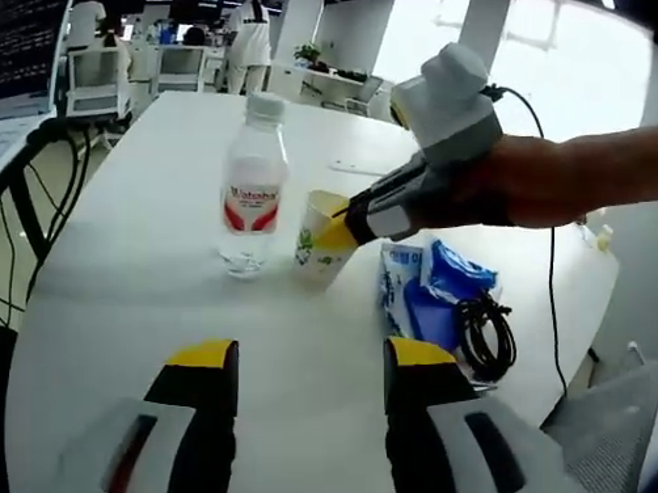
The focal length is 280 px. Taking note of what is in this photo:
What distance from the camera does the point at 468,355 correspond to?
0.252 meters

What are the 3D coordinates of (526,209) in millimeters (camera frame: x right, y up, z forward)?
(137, 22, 154)

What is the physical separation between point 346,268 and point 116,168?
0.400 metres

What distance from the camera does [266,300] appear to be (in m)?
0.262

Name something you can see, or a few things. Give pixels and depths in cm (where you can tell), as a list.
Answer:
- white tabletop (146,303): 21.1 cm
- upright water bottle (252,186)

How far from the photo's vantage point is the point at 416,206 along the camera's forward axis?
0.182m

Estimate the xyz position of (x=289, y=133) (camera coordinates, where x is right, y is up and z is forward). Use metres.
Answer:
(-0.101, 0.291, 0.667)

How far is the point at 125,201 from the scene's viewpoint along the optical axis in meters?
0.298

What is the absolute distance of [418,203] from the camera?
180mm

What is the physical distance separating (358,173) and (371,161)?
111 millimetres

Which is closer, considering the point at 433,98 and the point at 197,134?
the point at 433,98

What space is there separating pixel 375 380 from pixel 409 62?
4.364 meters

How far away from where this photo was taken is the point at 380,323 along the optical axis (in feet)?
0.928

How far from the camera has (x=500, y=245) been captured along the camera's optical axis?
520 millimetres

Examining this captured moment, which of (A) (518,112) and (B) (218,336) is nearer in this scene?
(B) (218,336)

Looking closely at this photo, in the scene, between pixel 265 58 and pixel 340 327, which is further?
pixel 265 58

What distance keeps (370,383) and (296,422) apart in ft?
0.248

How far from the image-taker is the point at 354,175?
562mm
